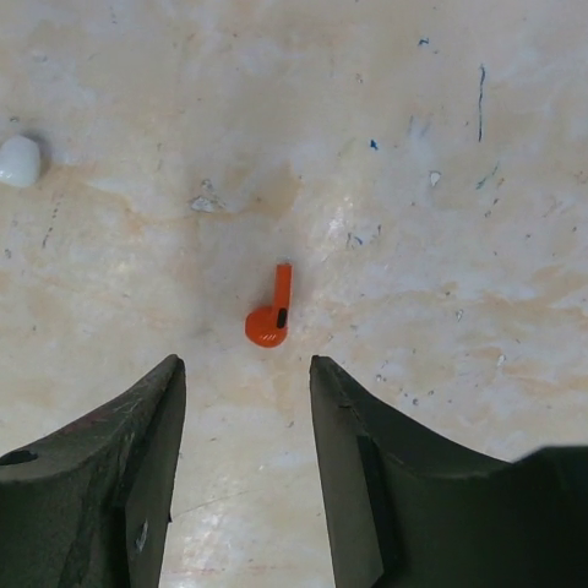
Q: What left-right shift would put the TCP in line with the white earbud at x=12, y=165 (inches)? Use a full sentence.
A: The arm's lateral step to align the jaws with the white earbud at x=12, y=165 is 3.0 in to the left.
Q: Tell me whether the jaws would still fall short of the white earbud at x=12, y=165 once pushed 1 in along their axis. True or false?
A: True
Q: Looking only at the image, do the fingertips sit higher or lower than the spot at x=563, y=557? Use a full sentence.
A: In the image, the fingertips appear higher than the spot at x=563, y=557.
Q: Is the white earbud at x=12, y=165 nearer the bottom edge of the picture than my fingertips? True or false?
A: False.
